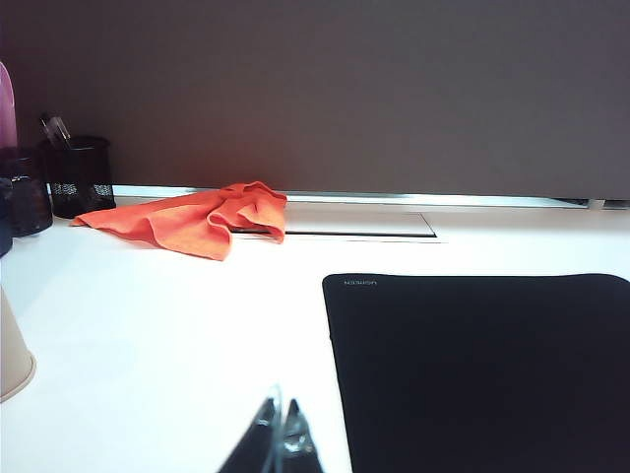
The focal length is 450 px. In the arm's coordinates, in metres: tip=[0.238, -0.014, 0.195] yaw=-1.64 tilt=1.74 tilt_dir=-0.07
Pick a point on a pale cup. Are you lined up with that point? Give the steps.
Pale cup: pixel (12, 349)
Spot straight below the gripper: below the image
Offset right in the image ≈ -0.219 m
Offset up in the image ≈ 0.202 m
Image right, in the arm's axes = (cos(yaw), sin(yaw)) = (cos(-1.64), sin(-1.64)) = (-0.069, -0.998)
Image up, in the arm's axes = (-sin(yaw), cos(yaw)) = (0.998, -0.069)
Move = offset right · image right + offset up · image up = -0.219 · (-0.069, -0.998) + 0.202 · (0.998, -0.069) = (0.217, 0.205) m
Target = tip + move = (0.238, -0.014) + (0.217, 0.205) = (0.455, 0.191) m
Distance to move = √(0.217² + 0.205²) = 0.299 m
Lined up (within 0.02 m)? 0.299 ≥ 0.02, so no
